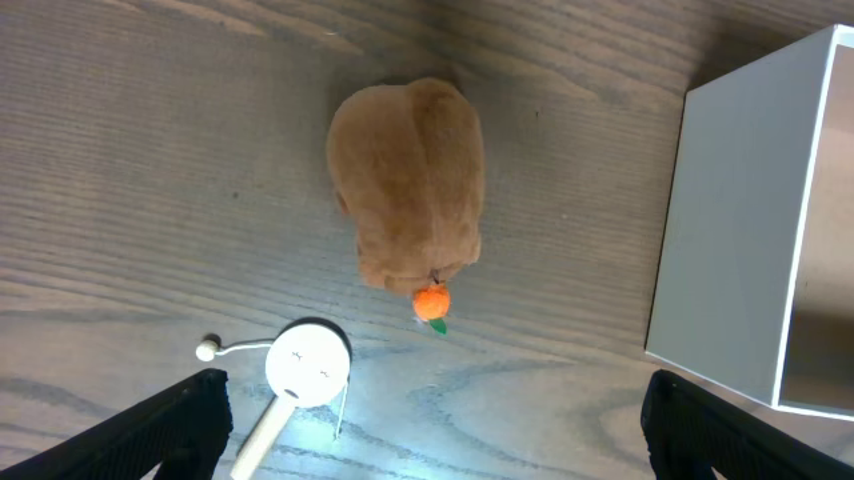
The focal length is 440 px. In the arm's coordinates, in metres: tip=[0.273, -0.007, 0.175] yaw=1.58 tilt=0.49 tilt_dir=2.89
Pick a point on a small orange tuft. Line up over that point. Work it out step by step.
Small orange tuft: at (431, 299)
Going straight down, the gripper lands at: (389, 297)
Error right in the picture ≈ 0.021 m
Error up in the picture ≈ 0.005 m
Picture right, in the arm's axes = (cos(yaw), sin(yaw)) = (cos(1.58), sin(1.58)) = (-0.009, 1.000)
Picture up, in the arm's axes = (-sin(yaw), cos(yaw)) = (-1.000, -0.009)
Move = error right × picture right + error up × picture up = 0.021 × (-0.009, 1.000) + 0.005 × (-1.000, -0.009) = (-0.005, 0.021) m
Target = tip + move = (0.273, -0.007) + (-0.005, 0.021) = (0.268, 0.014) m
Length of the move = √((-0.005)² + 0.021²) = 0.022 m
Lined up before moving (within 0.02 m)? 0.022 ≥ 0.02, so no
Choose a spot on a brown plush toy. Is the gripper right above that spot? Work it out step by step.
Brown plush toy: at (404, 142)
Going straight down, the gripper lands at: (389, 297)
Error right in the picture ≈ 0.003 m
Error up in the picture ≈ 0.081 m
Picture right, in the arm's axes = (cos(yaw), sin(yaw)) = (cos(1.58), sin(1.58)) = (-0.009, 1.000)
Picture up, in the arm's axes = (-sin(yaw), cos(yaw)) = (-1.000, -0.009)
Move = error right × picture right + error up × picture up = 0.003 × (-0.009, 1.000) + 0.081 × (-1.000, -0.009) = (-0.081, 0.002) m
Target = tip + move = (0.273, -0.007) + (-0.081, 0.002) = (0.192, -0.005) m
Length of the move = √((-0.081)² + 0.002²) = 0.081 m
Lined up (within 0.02 m)? 0.081 ≥ 0.02, so no
